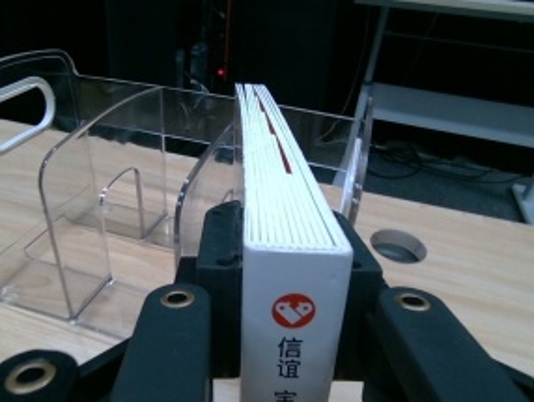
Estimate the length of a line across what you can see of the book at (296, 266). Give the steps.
Actual size ≈ 1.9 cm
Opposite edges: (244, 266), (350, 266)
Apparent size = 350 - 244 = 106 px
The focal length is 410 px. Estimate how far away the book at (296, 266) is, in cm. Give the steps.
Distance = focal length × actual size / apparent size = 410 × 1.9 / 106 = 7.3 cm
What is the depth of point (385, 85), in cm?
159.9
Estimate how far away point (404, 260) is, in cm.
35.8
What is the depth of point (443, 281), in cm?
33.3
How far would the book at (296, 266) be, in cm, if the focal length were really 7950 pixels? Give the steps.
Distance = focal length × actual size / apparent size = 7950 × 1.9 / 106 = 142.5 cm
